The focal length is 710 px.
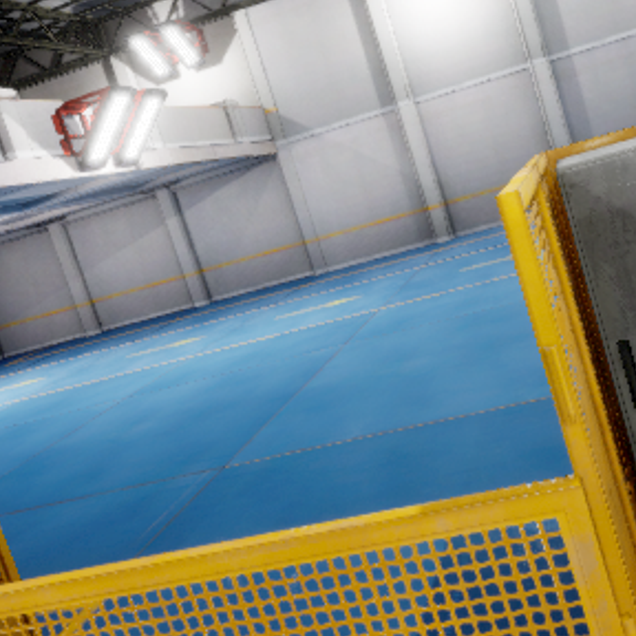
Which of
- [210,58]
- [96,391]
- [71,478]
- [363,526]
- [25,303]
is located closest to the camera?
[363,526]

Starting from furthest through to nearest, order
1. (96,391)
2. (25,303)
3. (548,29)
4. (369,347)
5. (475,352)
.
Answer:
(25,303) > (548,29) > (96,391) > (369,347) > (475,352)

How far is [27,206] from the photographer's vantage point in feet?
55.3

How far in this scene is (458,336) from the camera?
939cm

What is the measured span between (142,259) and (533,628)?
22.8 metres

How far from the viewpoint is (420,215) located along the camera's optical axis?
2008cm

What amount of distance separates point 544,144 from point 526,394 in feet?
44.8

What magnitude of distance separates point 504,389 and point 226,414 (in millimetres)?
4057

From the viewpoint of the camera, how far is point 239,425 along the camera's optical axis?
29.4 feet

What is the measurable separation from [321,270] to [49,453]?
11.8 meters

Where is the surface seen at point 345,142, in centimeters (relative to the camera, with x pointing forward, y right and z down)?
(2024, 88, -514)

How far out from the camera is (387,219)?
805 inches

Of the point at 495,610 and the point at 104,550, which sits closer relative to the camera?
the point at 495,610

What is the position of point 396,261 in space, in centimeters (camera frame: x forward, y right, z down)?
(1885, 219, -156)

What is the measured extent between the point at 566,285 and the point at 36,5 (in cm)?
2067

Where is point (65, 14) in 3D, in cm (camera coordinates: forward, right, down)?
(2060, -689, -860)

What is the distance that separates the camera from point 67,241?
2434 cm

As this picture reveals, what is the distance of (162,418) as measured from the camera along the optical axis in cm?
1059

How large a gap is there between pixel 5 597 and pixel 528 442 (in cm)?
407

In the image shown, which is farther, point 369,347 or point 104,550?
point 369,347

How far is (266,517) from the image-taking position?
610cm

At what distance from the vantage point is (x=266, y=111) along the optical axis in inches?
818

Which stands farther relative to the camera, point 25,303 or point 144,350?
point 25,303
